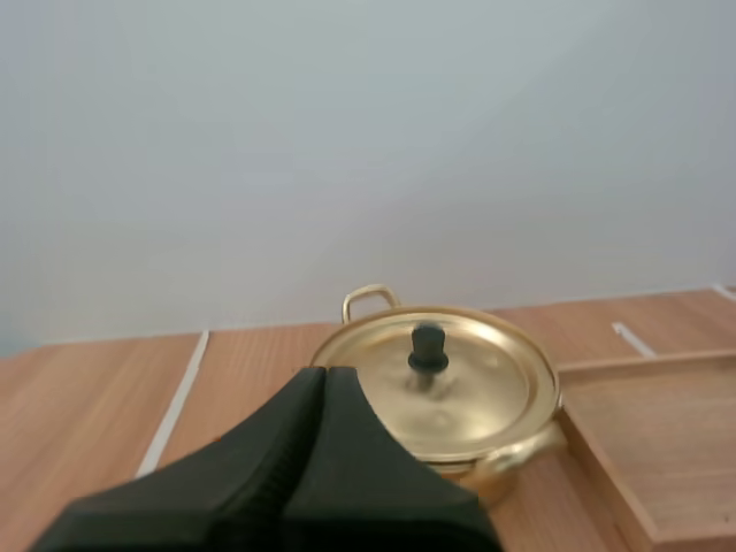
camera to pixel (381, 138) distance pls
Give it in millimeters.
434 millimeters

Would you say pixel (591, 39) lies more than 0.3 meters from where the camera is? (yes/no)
yes

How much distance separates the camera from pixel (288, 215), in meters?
0.460 meters

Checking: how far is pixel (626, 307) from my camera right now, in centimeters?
51.3 centimeters

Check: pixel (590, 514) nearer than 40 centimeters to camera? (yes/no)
yes

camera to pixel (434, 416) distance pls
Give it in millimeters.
265 millimeters

